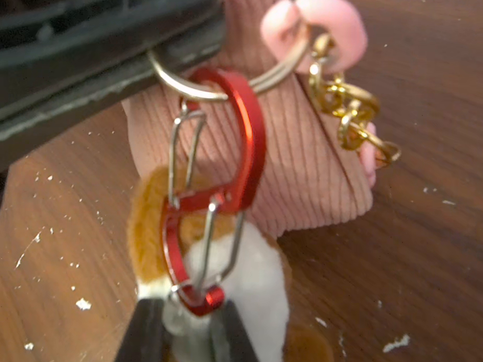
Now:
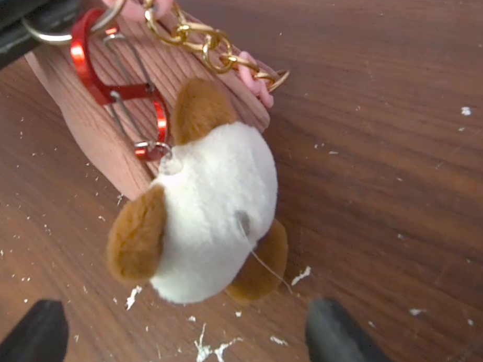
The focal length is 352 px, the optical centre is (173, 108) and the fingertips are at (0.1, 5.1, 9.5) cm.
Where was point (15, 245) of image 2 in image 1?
[65, 226]
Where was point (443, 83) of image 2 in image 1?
out of view
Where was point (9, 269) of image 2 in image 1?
[58, 250]
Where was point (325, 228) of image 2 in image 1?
[433, 292]
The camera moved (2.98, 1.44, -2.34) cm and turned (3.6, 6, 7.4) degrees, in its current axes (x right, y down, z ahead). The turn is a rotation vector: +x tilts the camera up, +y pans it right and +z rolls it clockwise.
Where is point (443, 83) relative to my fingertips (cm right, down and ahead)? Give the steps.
Match in image 1: out of view, so can't triangulate
Depth ≈ 20.5 cm
Right of the camera = (x − centre x) × depth / focal length = (443 − 173) × 20.5 / 352 = 15.7 cm
Down from the camera = (y − centre y) × depth / focal length = (83 − 108) × 20.5 / 352 = -1.5 cm
From the fingertips = (right, down, depth) − fingertips = (15.7, -1.5, 20.5) − (0.1, 5.1, 9.5) = (15.6, -6.6, 11.0) cm
Between the fingers? no
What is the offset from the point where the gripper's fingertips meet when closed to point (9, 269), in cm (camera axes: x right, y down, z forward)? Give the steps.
Match in image 1: (58, 250)
Lens distortion: small
Without the rotation = (58, 250) rotated by (-3.6, -6, -7.4) degrees = (34, 300)
Shift in y = 300 − 269 = 31 px
Pixels from centre = 300 − 108 = 192 px
Depth = (focal length × move down − pixels from centre × move ahead) / shift = (352 × 1.44 − 192 × (-2.34)) / 31 = (506.88 − (-449.28)) / 31 = 956.16 / 31 = 30.8 cm
Right of the camera ≈ -14.4 cm
Down from the camera ≈ 13.2 cm
From the fingertips = (right, down, depth) − fingertips = (-14.4, 13.2, 30.8) − (0.1, 5.1, 9.5) = (-14.5, 8.1, 21.3) cm
Between the fingers? no
